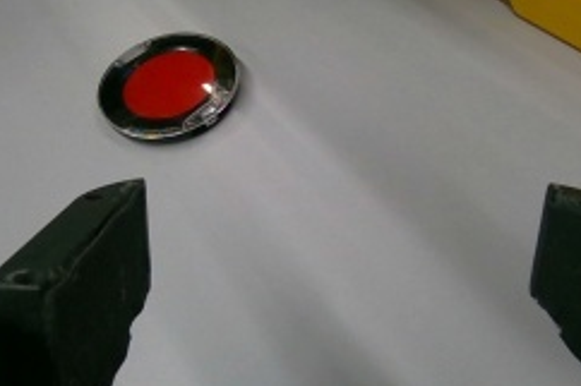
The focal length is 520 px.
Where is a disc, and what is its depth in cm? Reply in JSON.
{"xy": [169, 85], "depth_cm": 22.9}
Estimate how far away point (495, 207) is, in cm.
17.8
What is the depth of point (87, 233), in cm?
7.4
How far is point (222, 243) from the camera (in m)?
0.18
